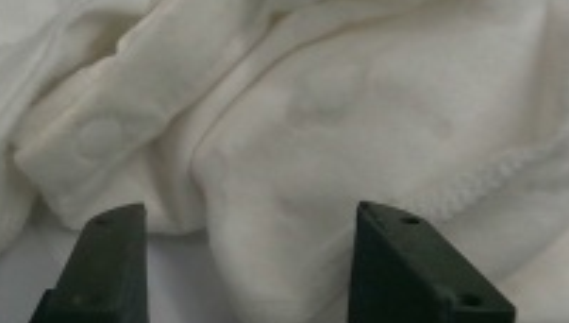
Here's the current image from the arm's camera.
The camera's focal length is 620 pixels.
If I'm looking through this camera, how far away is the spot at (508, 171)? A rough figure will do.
Approximately 10 centimetres.
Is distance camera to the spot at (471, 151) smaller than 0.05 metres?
No.
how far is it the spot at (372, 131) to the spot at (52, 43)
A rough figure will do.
Approximately 6 centimetres.
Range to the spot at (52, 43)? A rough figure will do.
Approximately 11 centimetres.
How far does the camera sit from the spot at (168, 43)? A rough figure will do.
Approximately 11 centimetres.
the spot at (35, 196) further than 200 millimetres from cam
No.
